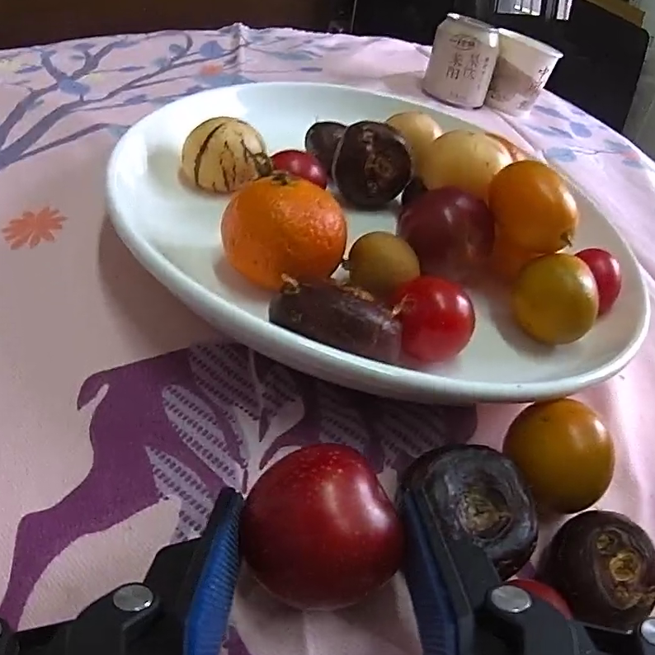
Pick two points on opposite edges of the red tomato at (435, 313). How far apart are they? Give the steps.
True span: about 2.9 cm
Opposite edges: (429, 276), (443, 360)
Apparent span = sqrt((443 - 429)^2 + (360 - 276)^2) = 85 px
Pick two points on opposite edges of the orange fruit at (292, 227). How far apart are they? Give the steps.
True span: about 4.4 cm
Opposite edges: (223, 244), (344, 215)
Apparent span = sqrt((344 - 223)^2 + (244 - 215)^2) = 124 px
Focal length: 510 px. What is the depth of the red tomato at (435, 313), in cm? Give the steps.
Depth = focal length * true span / apparent span = 510 * 2.9 / 85 = 17.4 cm
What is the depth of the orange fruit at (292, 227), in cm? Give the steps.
Depth = focal length * true span / apparent span = 510 * 4.4 / 124 = 18.1 cm
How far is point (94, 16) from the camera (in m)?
0.817
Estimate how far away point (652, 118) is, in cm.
123.5
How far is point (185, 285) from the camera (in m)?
0.139
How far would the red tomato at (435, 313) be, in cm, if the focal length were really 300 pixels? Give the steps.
Depth = focal length * true span / apparent span = 300 * 2.9 / 85 = 10.2 cm
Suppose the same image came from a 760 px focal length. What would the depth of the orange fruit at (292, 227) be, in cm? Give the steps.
Depth = focal length * true span / apparent span = 760 * 4.4 / 124 = 27.0 cm
